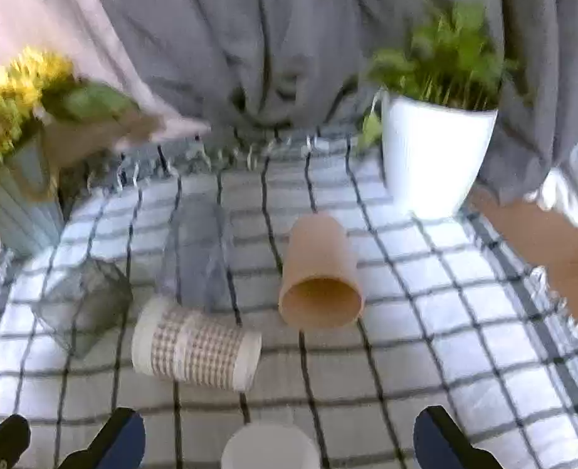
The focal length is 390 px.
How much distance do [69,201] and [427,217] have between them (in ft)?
1.731

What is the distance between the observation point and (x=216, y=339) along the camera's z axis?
287 mm

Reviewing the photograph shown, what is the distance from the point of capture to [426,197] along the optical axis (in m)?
0.460

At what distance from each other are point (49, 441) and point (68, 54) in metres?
0.484

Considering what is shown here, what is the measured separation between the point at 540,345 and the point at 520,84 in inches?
12.97

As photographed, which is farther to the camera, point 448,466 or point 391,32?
point 391,32

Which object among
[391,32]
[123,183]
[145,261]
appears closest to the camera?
[145,261]

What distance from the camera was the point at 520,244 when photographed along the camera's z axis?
44.2cm

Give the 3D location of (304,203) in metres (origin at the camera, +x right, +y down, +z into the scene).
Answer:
(0.020, -0.040, 0.504)

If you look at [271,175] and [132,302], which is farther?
[271,175]

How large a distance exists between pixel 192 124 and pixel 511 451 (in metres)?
0.610

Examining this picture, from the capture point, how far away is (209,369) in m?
0.280

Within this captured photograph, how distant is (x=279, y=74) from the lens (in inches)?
20.55

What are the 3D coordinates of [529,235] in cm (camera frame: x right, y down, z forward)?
(32.5, -1.2, 45.5)

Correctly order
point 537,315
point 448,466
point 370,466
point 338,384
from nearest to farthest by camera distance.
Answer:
point 448,466 → point 370,466 → point 338,384 → point 537,315

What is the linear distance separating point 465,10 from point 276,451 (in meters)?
0.487

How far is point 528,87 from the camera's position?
0.404 metres

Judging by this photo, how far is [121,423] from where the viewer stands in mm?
90

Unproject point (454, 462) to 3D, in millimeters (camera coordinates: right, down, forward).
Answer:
(42, 54, 77)

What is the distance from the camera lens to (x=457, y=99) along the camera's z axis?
407mm

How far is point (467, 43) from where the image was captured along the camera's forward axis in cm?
32.2

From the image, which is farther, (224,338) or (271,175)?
(271,175)

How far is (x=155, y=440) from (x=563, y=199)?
621 mm
